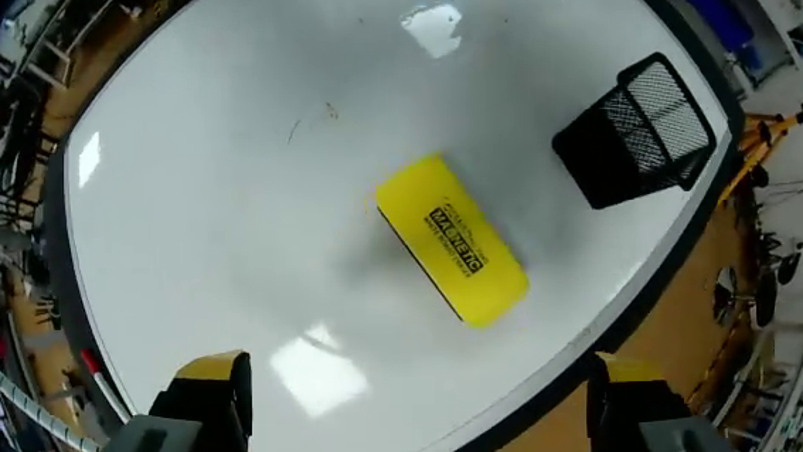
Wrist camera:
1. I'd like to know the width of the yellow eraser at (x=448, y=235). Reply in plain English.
The width across the yellow eraser at (x=448, y=235) works out to 4.9 centimeters.
